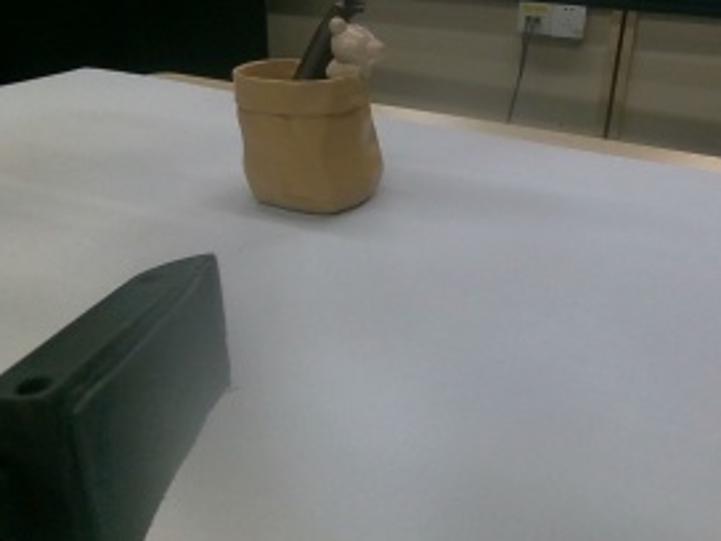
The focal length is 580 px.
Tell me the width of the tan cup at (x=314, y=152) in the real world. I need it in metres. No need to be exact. 0.08
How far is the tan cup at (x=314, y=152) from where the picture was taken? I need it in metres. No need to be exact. 0.32
